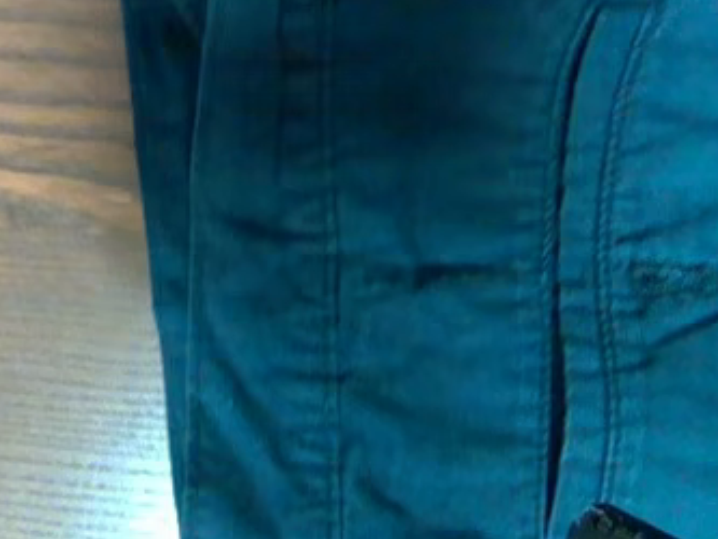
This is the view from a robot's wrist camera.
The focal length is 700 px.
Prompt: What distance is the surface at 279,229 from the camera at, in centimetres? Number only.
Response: 20.6

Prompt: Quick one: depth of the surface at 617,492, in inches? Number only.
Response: 8.5

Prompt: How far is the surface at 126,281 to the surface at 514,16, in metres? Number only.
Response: 0.136

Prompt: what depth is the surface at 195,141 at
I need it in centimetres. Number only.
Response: 20.2

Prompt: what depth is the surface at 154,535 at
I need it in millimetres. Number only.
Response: 204

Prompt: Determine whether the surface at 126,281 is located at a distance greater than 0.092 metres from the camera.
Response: yes

